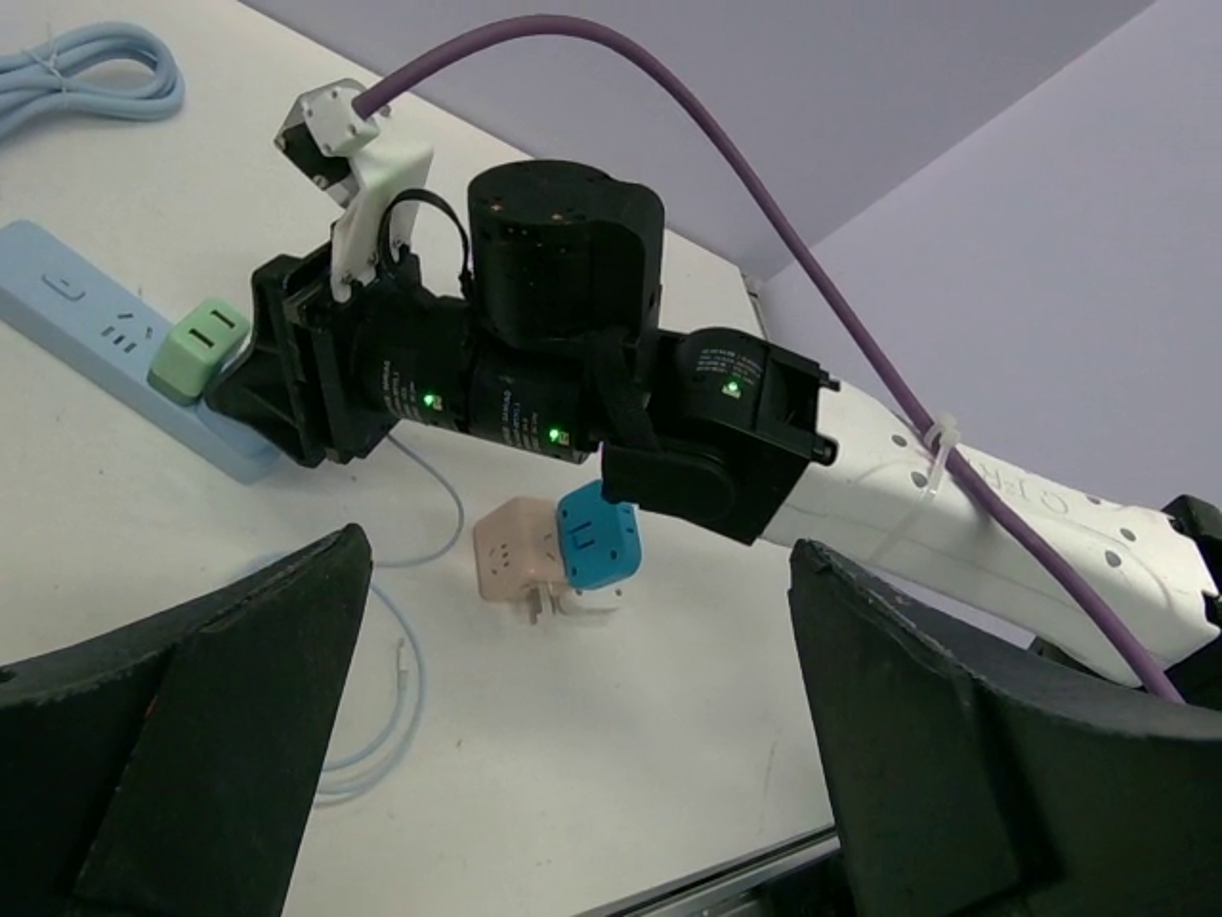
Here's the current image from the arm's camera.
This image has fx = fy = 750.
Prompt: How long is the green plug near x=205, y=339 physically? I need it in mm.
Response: ~57 mm

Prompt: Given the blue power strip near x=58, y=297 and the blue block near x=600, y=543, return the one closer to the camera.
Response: the blue power strip

